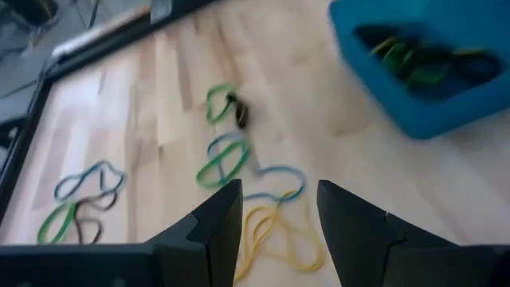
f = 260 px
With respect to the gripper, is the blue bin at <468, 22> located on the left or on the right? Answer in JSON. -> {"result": "right"}
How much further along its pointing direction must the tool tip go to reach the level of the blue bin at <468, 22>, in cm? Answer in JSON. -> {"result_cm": 20.0}
